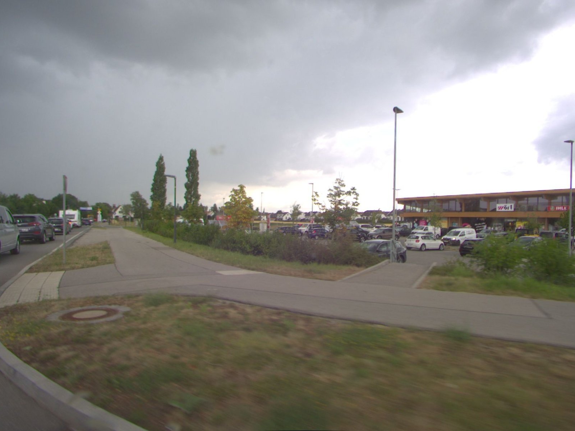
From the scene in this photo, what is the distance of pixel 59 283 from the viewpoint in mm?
8128

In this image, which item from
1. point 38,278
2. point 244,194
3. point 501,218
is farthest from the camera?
point 501,218

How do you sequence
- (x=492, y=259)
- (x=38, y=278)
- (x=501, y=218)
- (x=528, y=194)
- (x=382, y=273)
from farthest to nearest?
(x=501, y=218) → (x=528, y=194) → (x=492, y=259) → (x=382, y=273) → (x=38, y=278)

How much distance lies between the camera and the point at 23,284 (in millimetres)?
7972

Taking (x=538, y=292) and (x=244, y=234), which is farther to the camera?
(x=244, y=234)

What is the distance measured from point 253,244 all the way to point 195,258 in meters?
5.26

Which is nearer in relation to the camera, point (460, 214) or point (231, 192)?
point (231, 192)

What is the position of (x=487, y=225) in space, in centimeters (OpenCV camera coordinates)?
(3763, 187, 6476)

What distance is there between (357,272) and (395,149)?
10.2 meters

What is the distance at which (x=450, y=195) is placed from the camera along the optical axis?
77.4 meters

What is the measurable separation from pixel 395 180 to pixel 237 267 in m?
10.7

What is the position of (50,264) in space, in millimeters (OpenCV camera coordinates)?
(-6997, 1387, 10726)

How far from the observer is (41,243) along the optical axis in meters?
19.9

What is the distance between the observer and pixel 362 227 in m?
66.2

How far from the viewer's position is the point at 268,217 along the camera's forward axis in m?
78.3

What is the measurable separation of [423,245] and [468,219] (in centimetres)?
4354

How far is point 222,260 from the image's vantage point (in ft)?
41.4

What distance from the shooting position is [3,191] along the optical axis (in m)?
72.3

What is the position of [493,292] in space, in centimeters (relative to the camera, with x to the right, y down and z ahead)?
(436, 156, 726)

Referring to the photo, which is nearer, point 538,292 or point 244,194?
point 538,292

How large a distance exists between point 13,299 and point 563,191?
240 ft

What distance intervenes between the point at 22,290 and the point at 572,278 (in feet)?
43.1

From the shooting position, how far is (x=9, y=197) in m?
73.2
